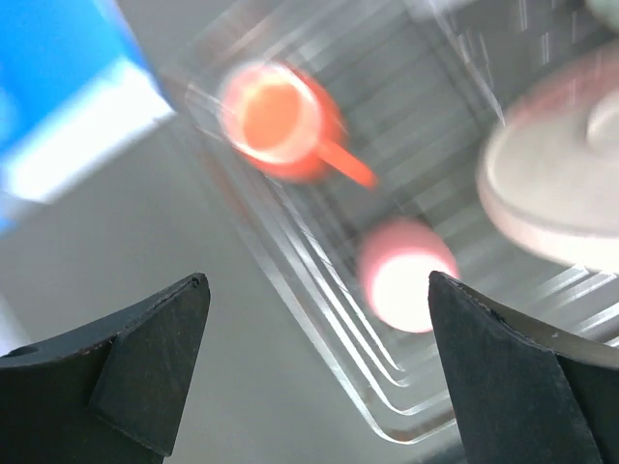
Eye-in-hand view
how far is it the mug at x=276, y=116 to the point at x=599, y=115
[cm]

21.4

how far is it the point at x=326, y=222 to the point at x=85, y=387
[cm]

31.1

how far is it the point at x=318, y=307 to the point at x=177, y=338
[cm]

27.5

